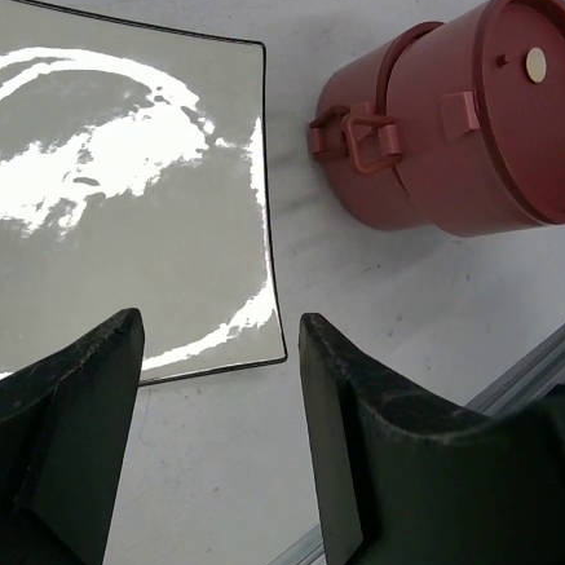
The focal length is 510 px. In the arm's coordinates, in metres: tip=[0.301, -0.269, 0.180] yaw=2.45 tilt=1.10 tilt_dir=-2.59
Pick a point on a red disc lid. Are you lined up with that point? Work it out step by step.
Red disc lid: pixel (538, 73)
Where the gripper would land, going straight down: (76, 324)
Offset right in the image ≈ 0.237 m
Offset up in the image ≈ 0.155 m
Image right, in the arm's axes = (cos(yaw), sin(yaw)) = (cos(2.45), sin(2.45)) = (-0.770, 0.638)
Image up, in the arm's axes = (-sin(yaw), cos(yaw)) = (-0.638, -0.770)
Move = offset right × image right + offset up × image up = 0.237 × (-0.770, 0.638) + 0.155 × (-0.638, -0.770) = (-0.281, 0.032) m
Goal = tip + move = (0.301, -0.269) + (-0.281, 0.032) = (0.020, -0.237) m
Distance to move = √((-0.281)² + 0.032²) = 0.283 m
Lined up (within 0.02 m)? 0.283 ≥ 0.02, so no
